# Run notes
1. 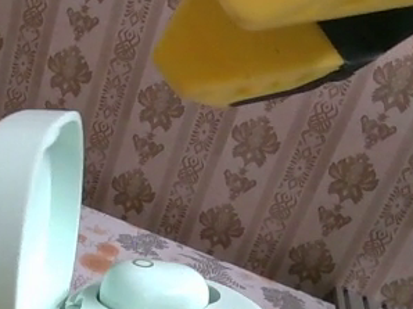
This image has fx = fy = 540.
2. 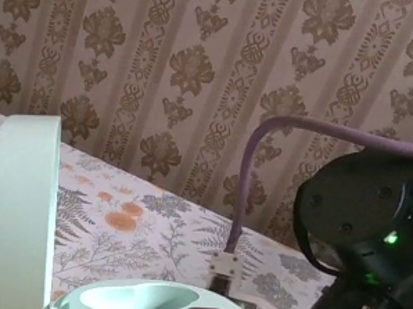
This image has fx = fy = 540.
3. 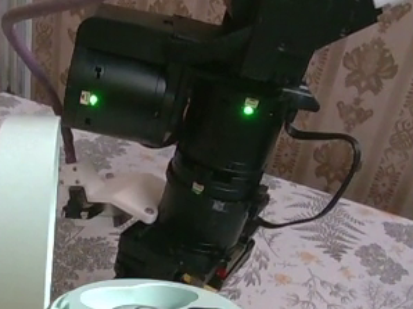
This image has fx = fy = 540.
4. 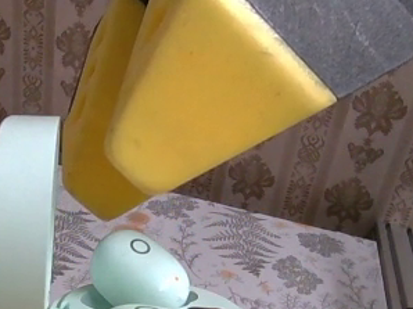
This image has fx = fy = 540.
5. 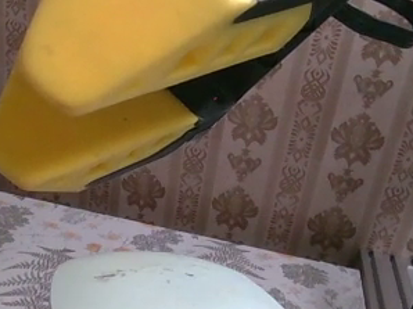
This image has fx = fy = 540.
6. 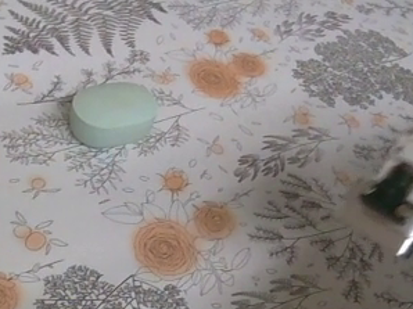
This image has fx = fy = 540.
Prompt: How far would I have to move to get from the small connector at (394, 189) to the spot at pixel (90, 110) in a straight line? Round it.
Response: 20 cm

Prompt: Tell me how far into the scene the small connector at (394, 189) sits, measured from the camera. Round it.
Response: 25 cm

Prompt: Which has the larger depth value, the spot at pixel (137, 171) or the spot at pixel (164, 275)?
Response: The spot at pixel (137, 171)

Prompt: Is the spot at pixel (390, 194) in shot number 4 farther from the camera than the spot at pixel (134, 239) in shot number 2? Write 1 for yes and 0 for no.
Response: 1

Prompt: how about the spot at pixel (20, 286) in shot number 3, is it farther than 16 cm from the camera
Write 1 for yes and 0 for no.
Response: 0

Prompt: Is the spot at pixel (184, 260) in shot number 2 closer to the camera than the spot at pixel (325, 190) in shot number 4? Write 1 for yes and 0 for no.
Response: 1

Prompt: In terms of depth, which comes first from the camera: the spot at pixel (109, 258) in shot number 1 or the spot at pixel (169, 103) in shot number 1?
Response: The spot at pixel (109, 258) in shot number 1

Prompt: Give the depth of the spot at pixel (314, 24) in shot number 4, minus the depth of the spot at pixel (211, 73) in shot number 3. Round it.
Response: -20 cm

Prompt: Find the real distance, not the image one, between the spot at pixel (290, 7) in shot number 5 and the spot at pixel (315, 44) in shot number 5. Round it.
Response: 63 cm

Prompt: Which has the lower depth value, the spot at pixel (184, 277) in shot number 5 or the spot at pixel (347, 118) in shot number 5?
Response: The spot at pixel (184, 277) in shot number 5

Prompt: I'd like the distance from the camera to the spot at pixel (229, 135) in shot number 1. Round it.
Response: 76 cm

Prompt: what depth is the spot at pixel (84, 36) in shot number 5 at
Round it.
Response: 9 cm

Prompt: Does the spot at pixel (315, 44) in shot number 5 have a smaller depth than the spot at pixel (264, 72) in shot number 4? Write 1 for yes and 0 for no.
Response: 0

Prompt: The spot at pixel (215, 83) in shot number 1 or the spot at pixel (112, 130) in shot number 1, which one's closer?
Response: The spot at pixel (215, 83) in shot number 1

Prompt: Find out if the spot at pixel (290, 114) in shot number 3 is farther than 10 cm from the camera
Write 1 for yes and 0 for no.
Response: 1

